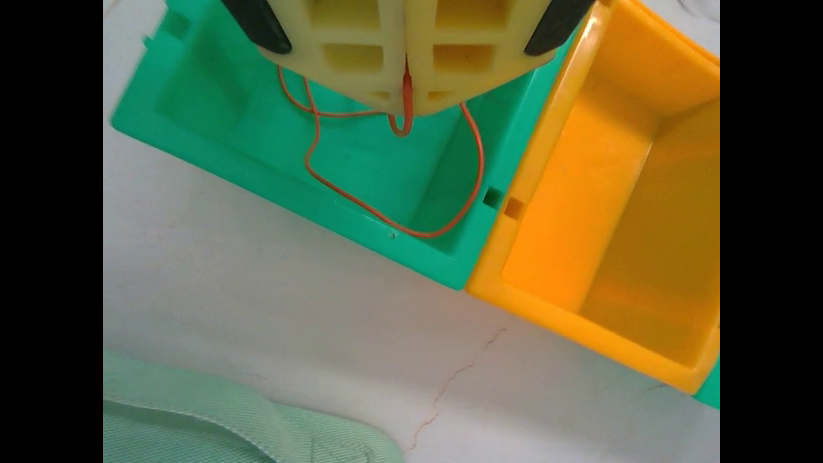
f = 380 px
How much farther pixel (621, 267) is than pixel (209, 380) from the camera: 56 mm.
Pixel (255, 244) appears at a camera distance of 191 mm.
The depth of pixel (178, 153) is 111 mm.
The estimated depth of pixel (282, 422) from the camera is 166 mm.
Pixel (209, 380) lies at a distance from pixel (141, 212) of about 85 mm.
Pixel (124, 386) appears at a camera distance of 144 mm.
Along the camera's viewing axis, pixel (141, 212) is 178 mm out.
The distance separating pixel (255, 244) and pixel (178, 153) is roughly 86 mm.
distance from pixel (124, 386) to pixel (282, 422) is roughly 63 mm
